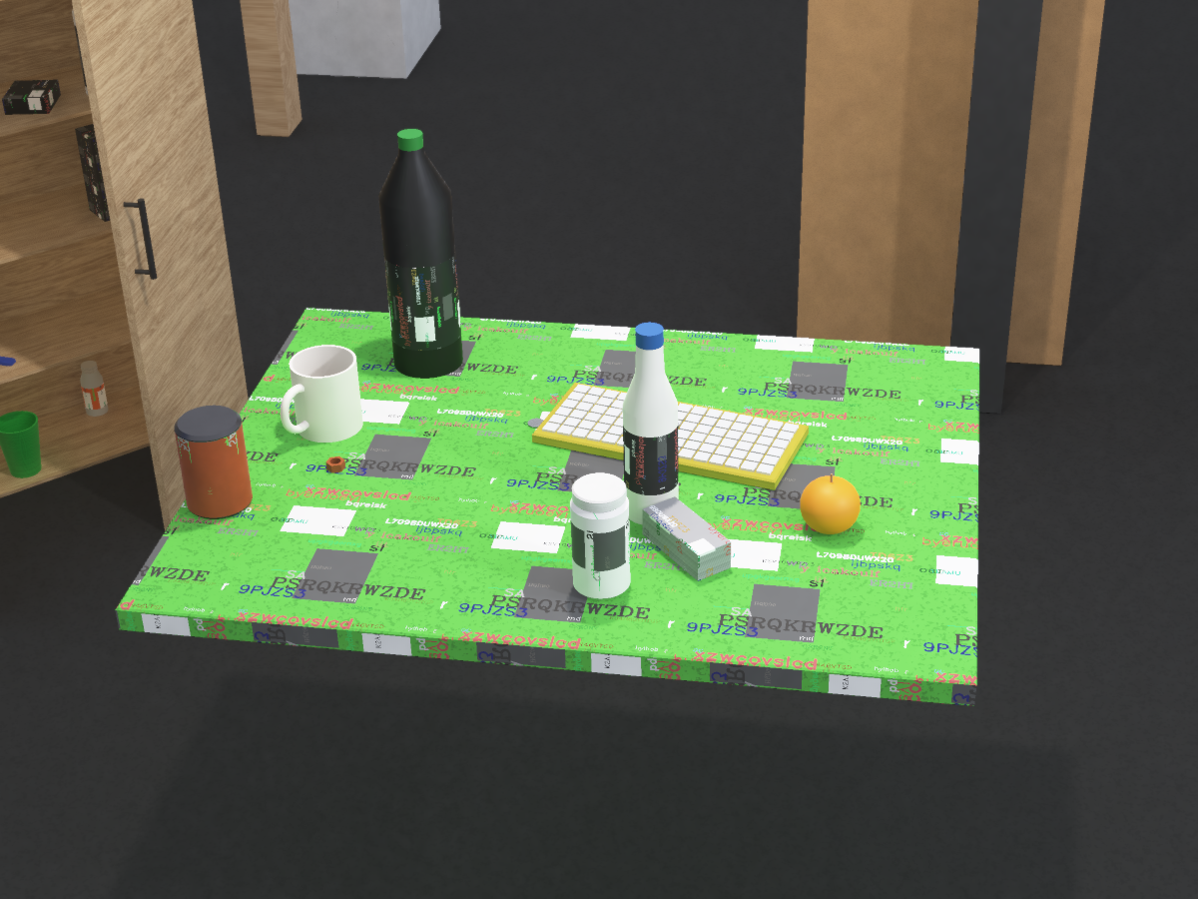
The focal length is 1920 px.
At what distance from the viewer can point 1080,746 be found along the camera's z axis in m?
2.856

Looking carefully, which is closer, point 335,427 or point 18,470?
point 335,427

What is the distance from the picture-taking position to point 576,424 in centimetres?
227.9

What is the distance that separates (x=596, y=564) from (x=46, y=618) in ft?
4.995

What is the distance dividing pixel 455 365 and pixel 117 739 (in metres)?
0.924

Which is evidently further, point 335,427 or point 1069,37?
point 1069,37

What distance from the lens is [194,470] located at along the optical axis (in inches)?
83.49

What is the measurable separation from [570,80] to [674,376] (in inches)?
114.99

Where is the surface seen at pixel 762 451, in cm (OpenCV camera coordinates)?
(18.9, 0.3, 221.7)

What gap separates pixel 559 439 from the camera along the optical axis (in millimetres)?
2259

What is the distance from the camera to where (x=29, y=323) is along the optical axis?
11.751 feet

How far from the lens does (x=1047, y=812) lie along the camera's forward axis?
2.739 meters

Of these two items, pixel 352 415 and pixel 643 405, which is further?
pixel 352 415

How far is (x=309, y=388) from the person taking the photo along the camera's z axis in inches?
88.63

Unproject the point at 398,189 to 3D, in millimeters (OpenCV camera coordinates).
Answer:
(-239, -310, 2291)

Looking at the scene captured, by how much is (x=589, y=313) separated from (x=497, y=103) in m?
1.204

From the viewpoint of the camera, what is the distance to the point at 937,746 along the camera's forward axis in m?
2.864
